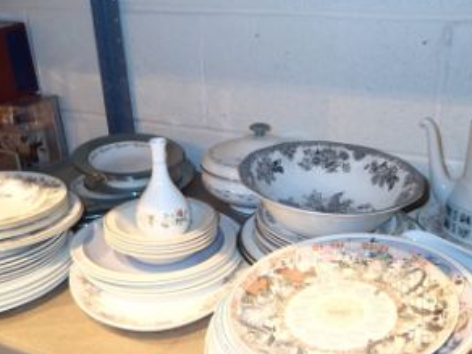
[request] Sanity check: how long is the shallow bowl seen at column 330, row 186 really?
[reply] ~0.248 m
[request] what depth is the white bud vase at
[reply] ~1.131 m
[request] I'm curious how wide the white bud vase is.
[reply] ~0.059 m
